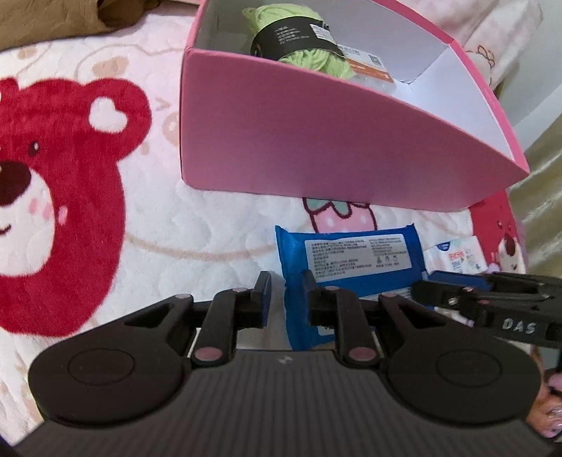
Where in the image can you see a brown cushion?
(52, 17)

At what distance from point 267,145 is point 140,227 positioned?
0.302ft

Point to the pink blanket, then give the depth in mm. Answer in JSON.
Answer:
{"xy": [193, 229], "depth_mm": 158}

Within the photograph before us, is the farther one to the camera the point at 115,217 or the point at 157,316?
the point at 115,217

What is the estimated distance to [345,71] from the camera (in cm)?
16.9

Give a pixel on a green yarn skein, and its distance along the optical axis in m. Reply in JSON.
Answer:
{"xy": [330, 63], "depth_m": 0.162}

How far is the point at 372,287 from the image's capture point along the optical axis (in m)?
0.168

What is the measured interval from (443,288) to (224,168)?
0.535ft

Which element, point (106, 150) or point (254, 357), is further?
point (106, 150)

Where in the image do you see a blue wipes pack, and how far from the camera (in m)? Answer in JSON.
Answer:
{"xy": [351, 256], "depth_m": 0.175}

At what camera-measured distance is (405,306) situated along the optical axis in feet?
0.275

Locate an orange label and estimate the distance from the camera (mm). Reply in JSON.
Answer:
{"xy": [367, 69], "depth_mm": 234}

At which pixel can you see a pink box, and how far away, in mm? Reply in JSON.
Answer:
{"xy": [316, 140], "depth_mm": 125}

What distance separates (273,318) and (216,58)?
5.48 inches

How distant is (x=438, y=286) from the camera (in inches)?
6.11

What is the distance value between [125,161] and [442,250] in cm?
27.0

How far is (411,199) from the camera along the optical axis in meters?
0.209

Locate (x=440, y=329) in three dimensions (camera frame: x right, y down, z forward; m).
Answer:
(0.046, 0.033, 0.062)

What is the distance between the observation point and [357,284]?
6.52 inches

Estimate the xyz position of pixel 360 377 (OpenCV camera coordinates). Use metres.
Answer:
(0.018, 0.038, 0.051)

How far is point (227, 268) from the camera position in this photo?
0.512 feet

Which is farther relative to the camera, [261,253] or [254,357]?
[261,253]

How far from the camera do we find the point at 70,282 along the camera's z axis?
114 millimetres
